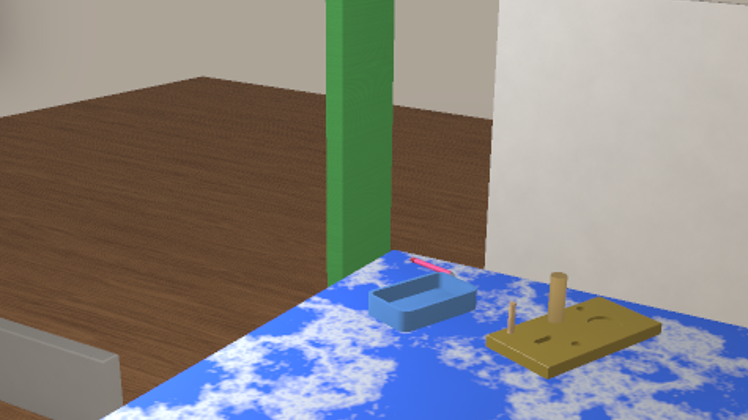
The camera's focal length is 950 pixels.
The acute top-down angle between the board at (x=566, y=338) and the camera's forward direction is 54 deg.
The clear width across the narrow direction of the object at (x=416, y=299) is 6.9cm.
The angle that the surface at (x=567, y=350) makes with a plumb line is 87 deg.
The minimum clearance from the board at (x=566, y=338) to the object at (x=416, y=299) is 8.3cm.
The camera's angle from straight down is 72 deg.
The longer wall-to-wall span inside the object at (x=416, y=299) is 11.6cm.
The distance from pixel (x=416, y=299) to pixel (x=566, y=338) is 21.6cm.
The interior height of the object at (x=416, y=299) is 2.2cm.
